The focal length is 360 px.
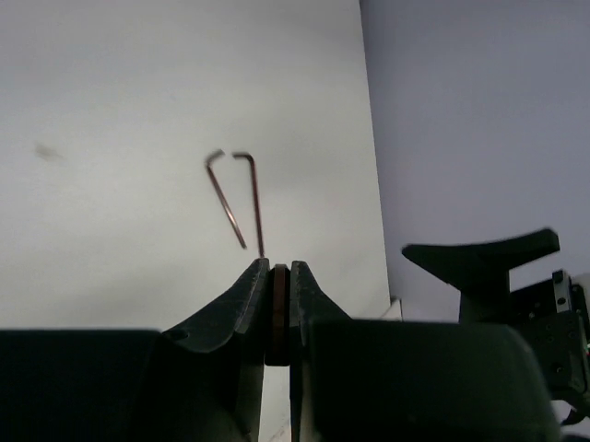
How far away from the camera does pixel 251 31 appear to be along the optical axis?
467 mm

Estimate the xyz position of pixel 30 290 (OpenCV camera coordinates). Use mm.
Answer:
(-208, 51, 284)

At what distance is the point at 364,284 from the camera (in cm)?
73.6

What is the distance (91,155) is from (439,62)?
634 millimetres

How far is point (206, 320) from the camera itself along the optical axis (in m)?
0.083

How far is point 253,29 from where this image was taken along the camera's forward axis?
1.548ft

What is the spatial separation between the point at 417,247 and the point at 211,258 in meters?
0.233

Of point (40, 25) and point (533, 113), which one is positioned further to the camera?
point (533, 113)

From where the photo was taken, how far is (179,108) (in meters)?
0.386

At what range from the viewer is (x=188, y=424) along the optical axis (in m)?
0.053

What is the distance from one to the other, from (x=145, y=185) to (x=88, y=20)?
0.151 m

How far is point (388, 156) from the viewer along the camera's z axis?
79.3 cm

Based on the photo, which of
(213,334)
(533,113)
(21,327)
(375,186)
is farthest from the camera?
(375,186)

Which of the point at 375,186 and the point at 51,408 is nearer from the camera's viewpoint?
the point at 51,408

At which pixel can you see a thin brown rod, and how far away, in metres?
(278, 308), 0.116 metres

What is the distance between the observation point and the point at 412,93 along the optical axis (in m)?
0.724

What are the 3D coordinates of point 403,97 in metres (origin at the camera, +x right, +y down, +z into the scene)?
(0.230, -0.266, 0.737)

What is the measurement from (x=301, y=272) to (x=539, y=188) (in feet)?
2.254
